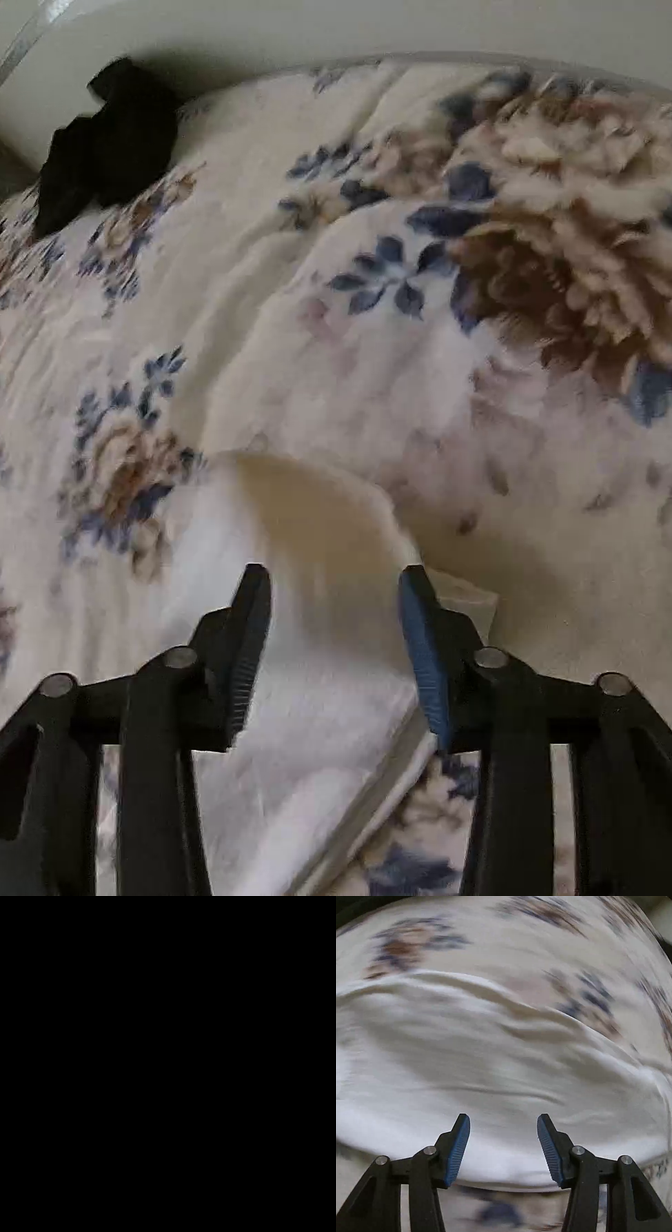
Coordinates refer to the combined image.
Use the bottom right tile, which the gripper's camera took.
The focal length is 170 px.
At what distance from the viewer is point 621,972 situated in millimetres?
261

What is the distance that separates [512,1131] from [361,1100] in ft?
0.591

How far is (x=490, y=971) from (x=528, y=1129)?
0.686 ft

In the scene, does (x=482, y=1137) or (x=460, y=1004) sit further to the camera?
(x=460, y=1004)

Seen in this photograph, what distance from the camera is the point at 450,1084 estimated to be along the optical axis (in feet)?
0.556

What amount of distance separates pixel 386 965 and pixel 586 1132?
38.6 centimetres

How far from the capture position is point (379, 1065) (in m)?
0.163

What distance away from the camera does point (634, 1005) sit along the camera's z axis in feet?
0.806

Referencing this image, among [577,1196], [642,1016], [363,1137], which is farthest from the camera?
[642,1016]

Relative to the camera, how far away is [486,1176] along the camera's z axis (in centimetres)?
15.0

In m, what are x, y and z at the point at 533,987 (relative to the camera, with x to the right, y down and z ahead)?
(0.041, -0.106, 0.219)

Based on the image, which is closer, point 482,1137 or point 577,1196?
point 577,1196

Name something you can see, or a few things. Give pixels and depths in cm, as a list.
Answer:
- white pants (473, 1061): 17.7 cm
- floral blanket (528, 939): 24.3 cm

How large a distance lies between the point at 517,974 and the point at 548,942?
0.377ft

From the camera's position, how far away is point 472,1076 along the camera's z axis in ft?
0.567

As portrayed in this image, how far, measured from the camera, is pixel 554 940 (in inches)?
9.89

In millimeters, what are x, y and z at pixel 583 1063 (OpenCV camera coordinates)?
(96, -2, 194)

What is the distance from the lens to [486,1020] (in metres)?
0.198
